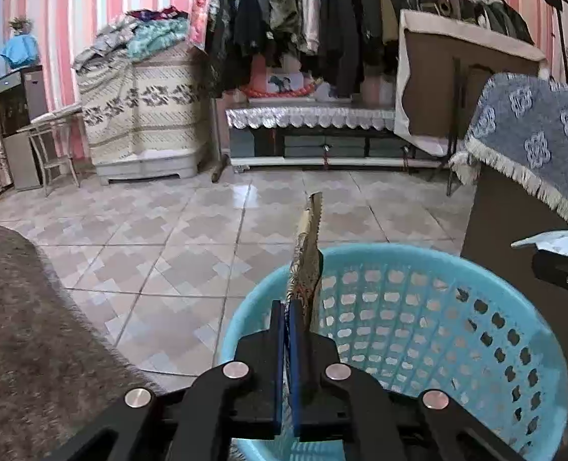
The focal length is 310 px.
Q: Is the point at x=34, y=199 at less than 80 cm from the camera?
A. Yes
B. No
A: B.
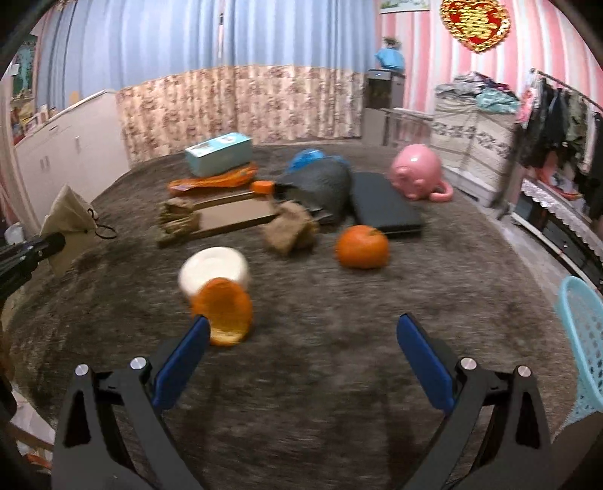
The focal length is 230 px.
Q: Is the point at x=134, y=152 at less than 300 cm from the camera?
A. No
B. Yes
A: B.
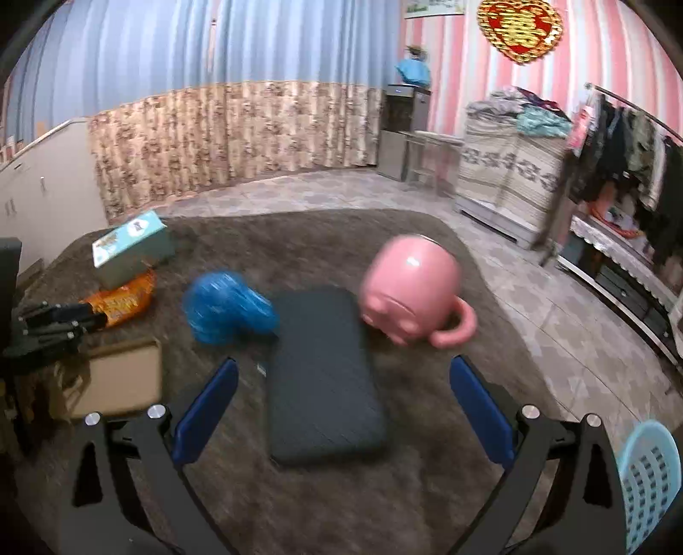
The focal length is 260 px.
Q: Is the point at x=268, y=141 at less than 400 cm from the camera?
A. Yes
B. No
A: A.
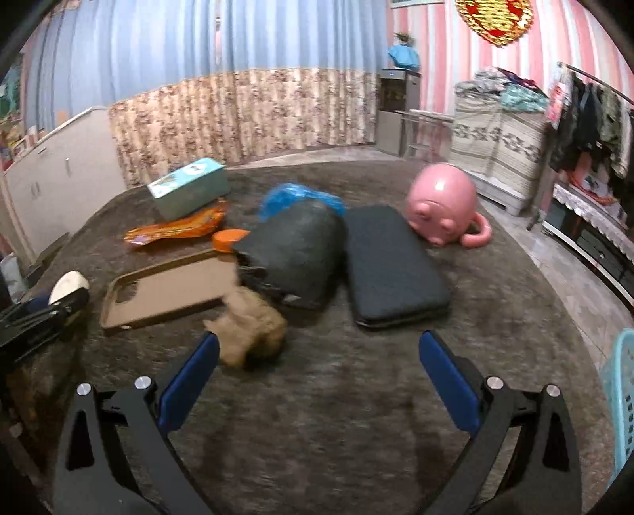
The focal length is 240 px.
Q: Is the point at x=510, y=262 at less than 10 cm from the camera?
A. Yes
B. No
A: B.
